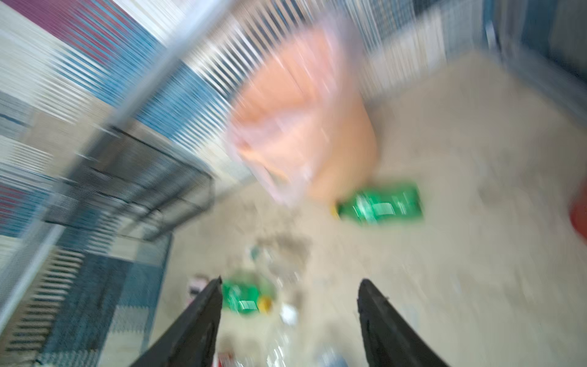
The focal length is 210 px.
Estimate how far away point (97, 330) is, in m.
0.636
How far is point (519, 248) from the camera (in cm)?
28.3
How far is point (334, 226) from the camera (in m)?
0.463
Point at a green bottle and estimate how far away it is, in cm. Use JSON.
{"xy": [374, 205], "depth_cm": 37.7}
